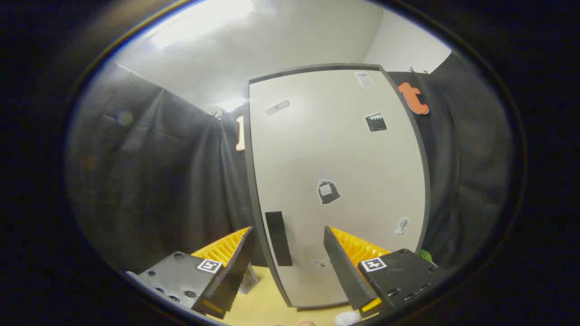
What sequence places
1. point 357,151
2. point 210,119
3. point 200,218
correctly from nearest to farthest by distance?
point 357,151
point 200,218
point 210,119

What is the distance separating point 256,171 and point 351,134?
20.3 cm

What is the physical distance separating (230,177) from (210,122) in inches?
20.44

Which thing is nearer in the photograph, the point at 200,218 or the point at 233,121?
the point at 200,218

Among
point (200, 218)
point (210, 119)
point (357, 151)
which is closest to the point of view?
point (357, 151)

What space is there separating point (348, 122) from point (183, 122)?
90.8 cm

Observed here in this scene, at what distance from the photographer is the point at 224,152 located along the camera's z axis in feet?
3.339

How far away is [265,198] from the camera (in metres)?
0.275

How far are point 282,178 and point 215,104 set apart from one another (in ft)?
4.087

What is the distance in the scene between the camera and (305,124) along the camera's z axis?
28.3 centimetres

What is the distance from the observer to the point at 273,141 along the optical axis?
287 millimetres

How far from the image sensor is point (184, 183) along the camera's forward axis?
0.628 metres

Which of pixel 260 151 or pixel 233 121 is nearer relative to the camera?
pixel 260 151

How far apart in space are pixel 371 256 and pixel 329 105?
0.993 feet

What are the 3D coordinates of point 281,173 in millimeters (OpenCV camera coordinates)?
(-25, 9, 277)

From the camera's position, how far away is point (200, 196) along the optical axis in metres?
0.719

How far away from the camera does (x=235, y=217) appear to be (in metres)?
0.916

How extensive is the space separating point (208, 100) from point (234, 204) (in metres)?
1.032

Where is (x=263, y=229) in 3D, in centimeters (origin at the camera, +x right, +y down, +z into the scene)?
(-6.1, 13.8, 26.7)

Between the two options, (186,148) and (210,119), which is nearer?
(186,148)

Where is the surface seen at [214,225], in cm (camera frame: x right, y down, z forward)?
(-47.5, 38.8, 73.4)

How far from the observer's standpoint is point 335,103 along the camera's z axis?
0.279 metres

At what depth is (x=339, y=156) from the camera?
10.45 inches
